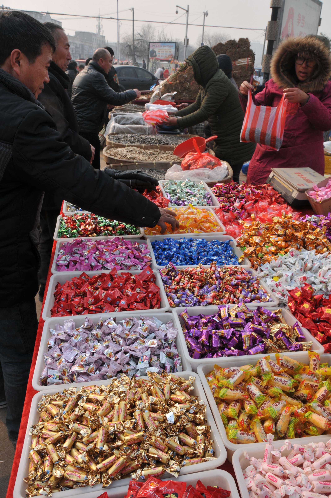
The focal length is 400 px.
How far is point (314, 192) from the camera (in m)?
1.88
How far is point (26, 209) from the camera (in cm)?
124.4
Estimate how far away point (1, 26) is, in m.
1.12
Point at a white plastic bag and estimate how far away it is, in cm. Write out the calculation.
Position in the image: (197, 173)
Edges: (165, 173), (228, 173)
Span in pixels = 228 - 165 = 63 px
Physical span ≈ 39.1 cm
Depth = focal length * physical span / span in pixels = 400 * 39.1 / 63 = 248.3 cm
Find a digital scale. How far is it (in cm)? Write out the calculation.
Position in the image: (294, 183)
Edges: (266, 181), (324, 179)
Span in pixels = sqrt((324 - 266)^2 + (181 - 179)^2) = 58 px
Physical span ≈ 29.3 cm
Depth = focal length * physical span / span in pixels = 400 * 29.3 / 58 = 202.1 cm
